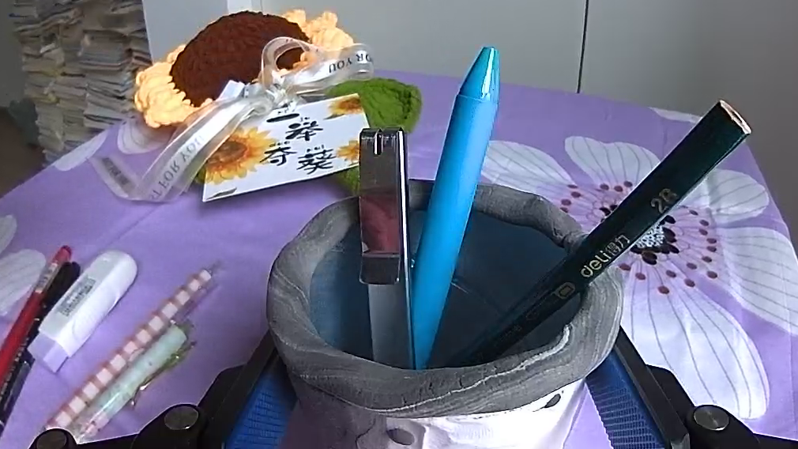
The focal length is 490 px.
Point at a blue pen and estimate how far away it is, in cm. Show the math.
Location: (469, 132)
Opposite edges: (413, 347), (491, 47)
Apparent size = √((491 - 413)² + (347 - 47)²) = 310 px
True size ≈ 7.2 cm
Distance from the camera = focal length · true size / apparent size = 490 · 7.2 / 310 = 11.4 cm
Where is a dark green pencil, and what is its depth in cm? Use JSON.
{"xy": [724, 128], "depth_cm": 6.3}
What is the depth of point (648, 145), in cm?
36.6
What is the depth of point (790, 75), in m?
0.538
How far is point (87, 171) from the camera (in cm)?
32.7
